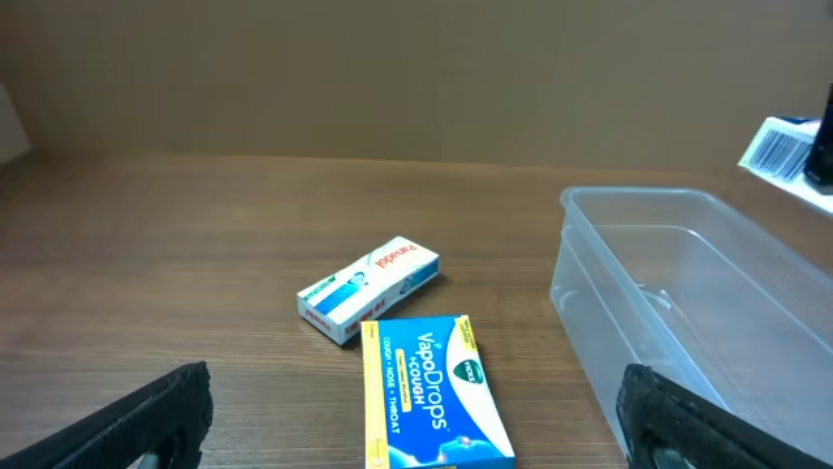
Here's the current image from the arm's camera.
From the wrist camera's point of view, how high or low is the blue cough-lozenge box at pixel 432,418 relative to the gripper's aim? Report lengths in inches. Answer in a sentence.
In the wrist camera image, the vertical offset of the blue cough-lozenge box at pixel 432,418 from the gripper's pointing line is 5.0 inches down.
The white carton at pixel 354,295 within 4 inches of the fingers' ends? Write 1 for yes and 0 for no.
0
What lateral correction lines the TCP up with the blue cough-lozenge box at pixel 432,418? Report lengths in inches. Answer in a sentence.
The side offset from the fingertips to the blue cough-lozenge box at pixel 432,418 works out to 0.4 inches to the right.
